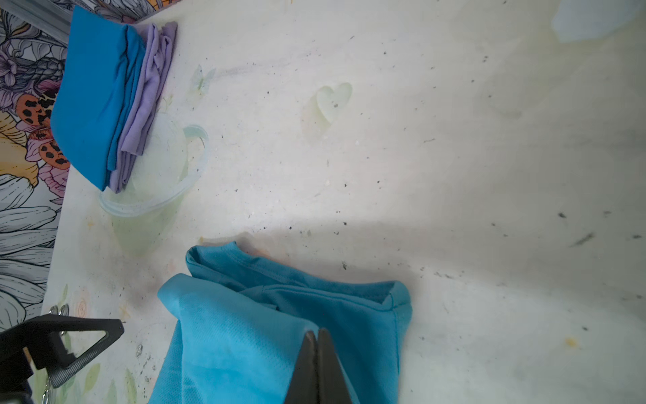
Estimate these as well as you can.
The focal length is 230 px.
From this vantage point, how far off is the point at (558, 86)? approximately 13.0 cm
The point at (558, 86) from the point at (562, 138), distance? approximately 2.9 cm
Give me the direct distance from the point at (513, 15) to the point at (588, 26). approximately 3.7 cm
Farther one, the point at (269, 33) or the point at (562, 138)? the point at (269, 33)
Estimate depth: the point at (448, 177). approximately 15.1 cm
